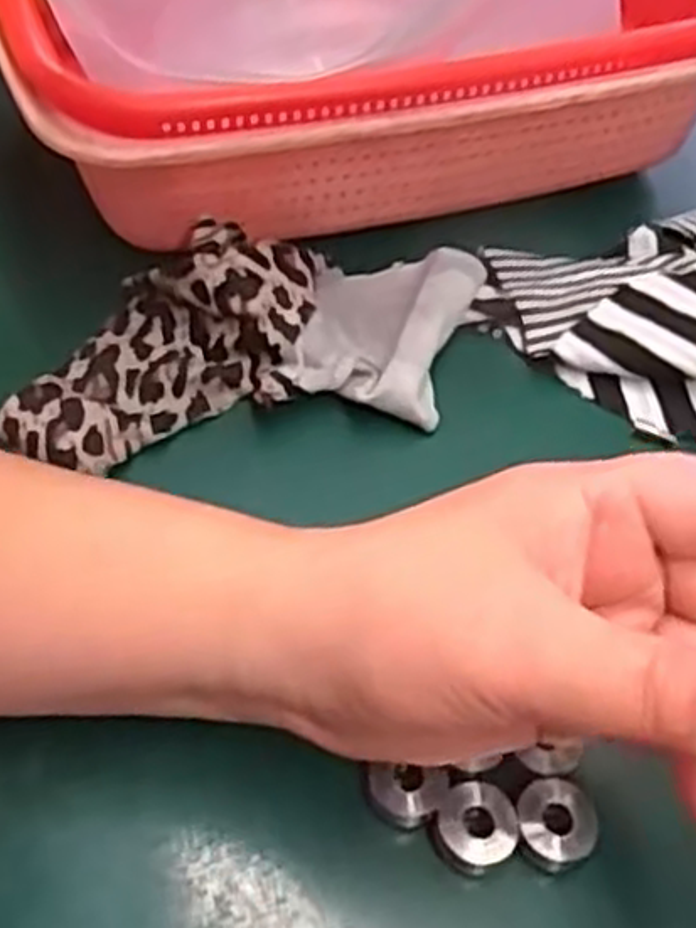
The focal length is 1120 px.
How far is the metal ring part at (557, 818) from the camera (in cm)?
28.0
